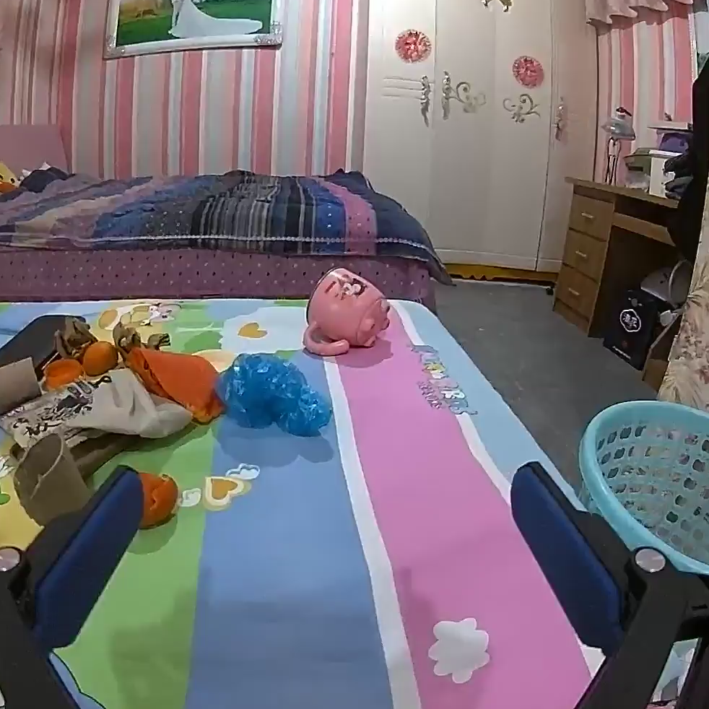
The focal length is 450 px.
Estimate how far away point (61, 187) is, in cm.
228.3
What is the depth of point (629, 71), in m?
1.905
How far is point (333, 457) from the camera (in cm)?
32.4
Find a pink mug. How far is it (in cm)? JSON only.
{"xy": [349, 312], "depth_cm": 46.9}
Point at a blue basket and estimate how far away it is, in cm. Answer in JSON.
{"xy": [678, 479], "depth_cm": 35.2}
